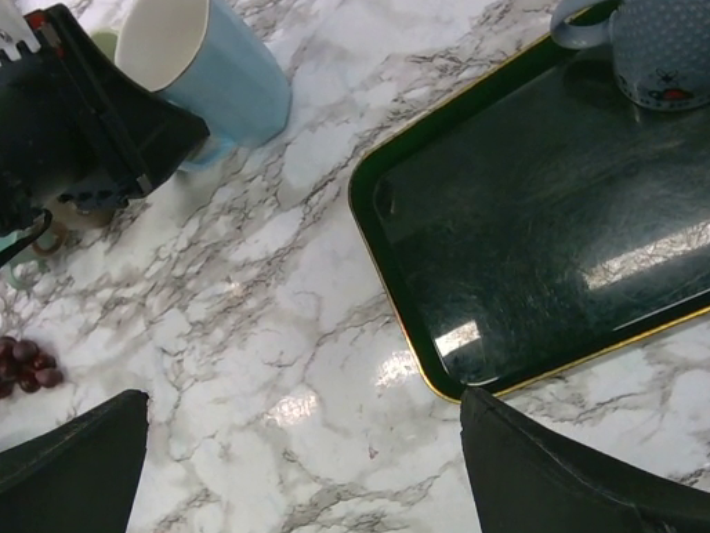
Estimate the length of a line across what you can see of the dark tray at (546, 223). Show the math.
Actual size ~ 18.2 cm
Edges: (521, 52), (637, 339)
Apparent size = sqrt((637 - 521)**2 + (339 - 52)**2) = 310 px
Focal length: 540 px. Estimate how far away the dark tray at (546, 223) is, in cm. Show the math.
Depth = focal length * actual size / apparent size = 540 * 18.2 / 310 = 31.7 cm
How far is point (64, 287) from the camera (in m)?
0.548
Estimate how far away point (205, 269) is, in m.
0.460
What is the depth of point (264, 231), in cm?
43.2
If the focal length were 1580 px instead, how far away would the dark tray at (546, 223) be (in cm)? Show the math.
Depth = focal length * actual size / apparent size = 1580 * 18.2 / 310 = 92.8 cm
